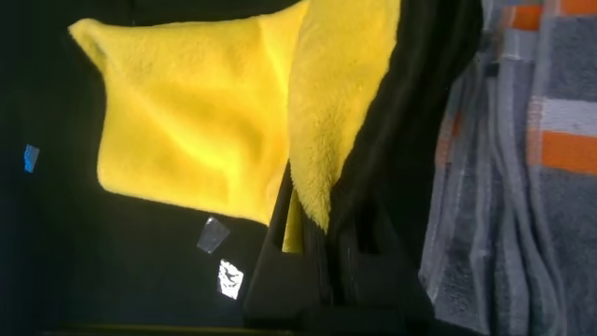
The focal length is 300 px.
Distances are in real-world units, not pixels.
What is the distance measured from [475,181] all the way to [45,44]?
355 millimetres

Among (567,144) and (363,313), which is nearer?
(363,313)

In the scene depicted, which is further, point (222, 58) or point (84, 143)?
point (84, 143)

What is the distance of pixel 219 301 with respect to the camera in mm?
237

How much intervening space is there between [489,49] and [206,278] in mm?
243

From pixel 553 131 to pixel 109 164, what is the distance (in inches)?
10.65

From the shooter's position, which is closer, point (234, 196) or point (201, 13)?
point (234, 196)

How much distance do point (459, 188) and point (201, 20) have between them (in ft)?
0.676

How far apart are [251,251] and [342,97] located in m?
0.153

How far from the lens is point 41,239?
0.945 feet

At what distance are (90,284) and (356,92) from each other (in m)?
0.299

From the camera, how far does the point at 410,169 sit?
18.9 centimetres

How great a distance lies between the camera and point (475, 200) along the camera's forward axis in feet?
0.553

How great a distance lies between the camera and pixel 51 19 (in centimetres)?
25.8

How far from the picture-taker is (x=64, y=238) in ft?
0.917

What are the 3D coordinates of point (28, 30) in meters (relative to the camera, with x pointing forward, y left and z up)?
(0.267, 0.239, 0.125)

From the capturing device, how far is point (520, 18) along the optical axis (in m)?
0.155

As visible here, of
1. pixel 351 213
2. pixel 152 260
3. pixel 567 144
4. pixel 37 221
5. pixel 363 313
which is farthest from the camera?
pixel 37 221

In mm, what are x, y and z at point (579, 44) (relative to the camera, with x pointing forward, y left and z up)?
(148, -140, 63)

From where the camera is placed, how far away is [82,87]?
25.7 centimetres

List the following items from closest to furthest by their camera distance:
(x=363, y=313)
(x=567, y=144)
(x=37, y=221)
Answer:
1. (x=363, y=313)
2. (x=567, y=144)
3. (x=37, y=221)

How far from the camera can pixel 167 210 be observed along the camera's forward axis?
243 mm

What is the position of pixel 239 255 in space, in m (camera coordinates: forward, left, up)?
(0.228, 0.043, -0.063)
